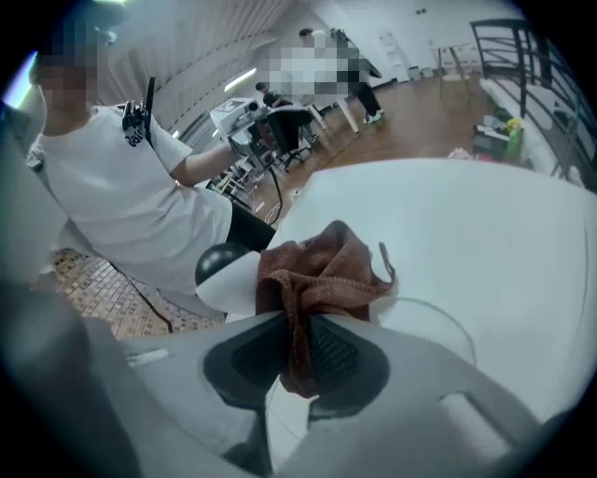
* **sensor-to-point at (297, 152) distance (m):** 2.622
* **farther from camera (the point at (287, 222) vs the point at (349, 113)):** point at (349, 113)
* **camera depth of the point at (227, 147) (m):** 0.287
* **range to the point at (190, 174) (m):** 0.326
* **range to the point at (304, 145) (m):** 2.593
